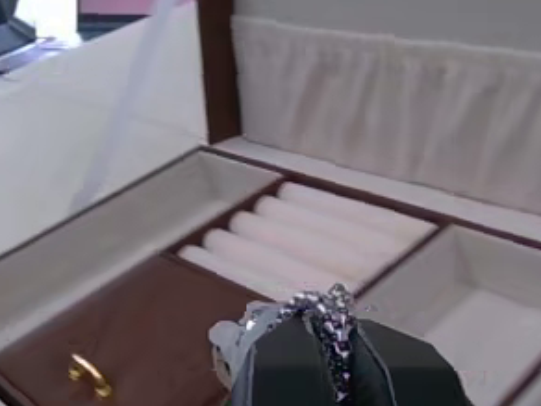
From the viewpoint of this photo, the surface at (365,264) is 256 mm away.
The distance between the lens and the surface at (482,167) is 278 mm.
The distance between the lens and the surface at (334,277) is 251 mm.
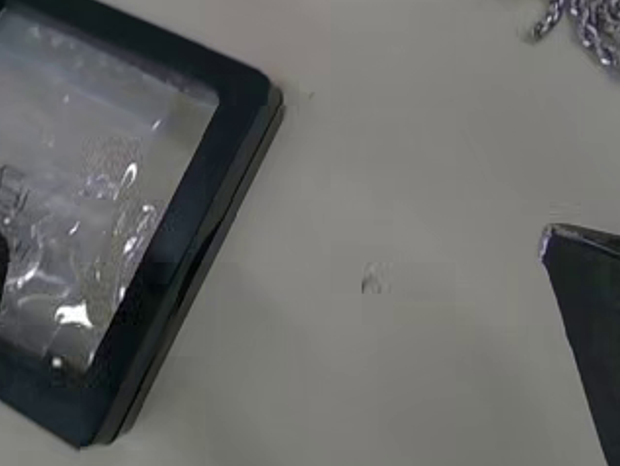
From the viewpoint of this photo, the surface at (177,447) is 143 mm away.
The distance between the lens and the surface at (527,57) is 142 mm.
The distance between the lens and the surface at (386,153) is 143 mm.
